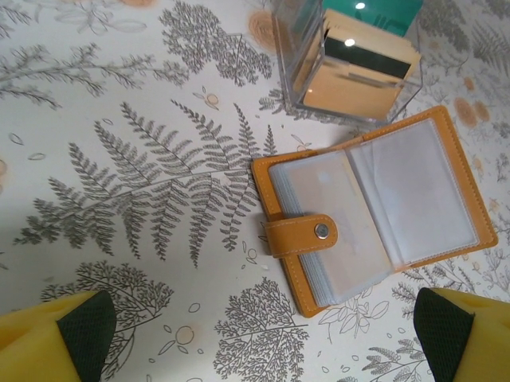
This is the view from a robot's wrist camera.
(1) Project the fingertip-to-teal credit card vector onto the approach axis: how long is it? Roughly is fine.
Solution: 8 in.
(2) vertical offset of the teal credit card from the tool axis in the gripper's frame? Roughly is fine.
Solution: Up by 4 in.
(3) I need to center on the teal credit card. Shift left or right?
Solution: Right.
(4) Operator question: is the card holder @ (460, 212) to the gripper's left in this view? Return a boolean.
Solution: False
(5) Please estimate how far the card holder @ (460, 212) lies ahead of the gripper tips along its pointing axis. Roughly is fine.
Solution: 4 in.
